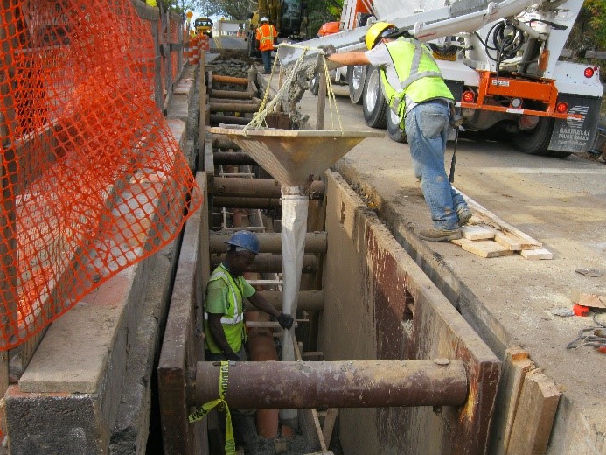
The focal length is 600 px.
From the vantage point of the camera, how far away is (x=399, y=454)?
15.2ft

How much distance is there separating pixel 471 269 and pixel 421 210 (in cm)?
139

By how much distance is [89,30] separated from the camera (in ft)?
8.83

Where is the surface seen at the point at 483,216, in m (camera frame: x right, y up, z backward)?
(1.59, 0.10, -5.35)

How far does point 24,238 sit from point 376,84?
802cm

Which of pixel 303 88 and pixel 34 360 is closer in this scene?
pixel 34 360

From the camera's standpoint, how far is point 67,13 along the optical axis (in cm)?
249

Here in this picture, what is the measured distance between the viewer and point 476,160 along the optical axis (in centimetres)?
821

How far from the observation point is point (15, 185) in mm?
2106

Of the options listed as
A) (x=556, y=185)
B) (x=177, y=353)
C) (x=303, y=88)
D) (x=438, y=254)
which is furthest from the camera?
(x=556, y=185)

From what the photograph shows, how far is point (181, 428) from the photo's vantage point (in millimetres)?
3080

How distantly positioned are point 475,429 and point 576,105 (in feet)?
20.7

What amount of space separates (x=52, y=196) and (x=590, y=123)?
7.72 metres

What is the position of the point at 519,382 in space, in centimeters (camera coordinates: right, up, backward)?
(113, -81, -316)

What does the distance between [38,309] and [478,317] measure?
8.59 ft

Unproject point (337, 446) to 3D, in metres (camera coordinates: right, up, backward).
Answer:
(0.38, -2.37, -6.53)

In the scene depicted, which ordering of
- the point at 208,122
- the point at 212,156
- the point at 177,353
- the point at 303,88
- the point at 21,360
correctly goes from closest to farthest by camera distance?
the point at 21,360 < the point at 177,353 < the point at 303,88 < the point at 212,156 < the point at 208,122

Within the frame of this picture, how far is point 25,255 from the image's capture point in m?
2.33

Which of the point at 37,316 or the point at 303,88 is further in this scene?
the point at 303,88

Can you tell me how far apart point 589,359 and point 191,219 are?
328 cm

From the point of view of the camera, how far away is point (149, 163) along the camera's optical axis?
3.50m

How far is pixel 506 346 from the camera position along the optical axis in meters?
3.43
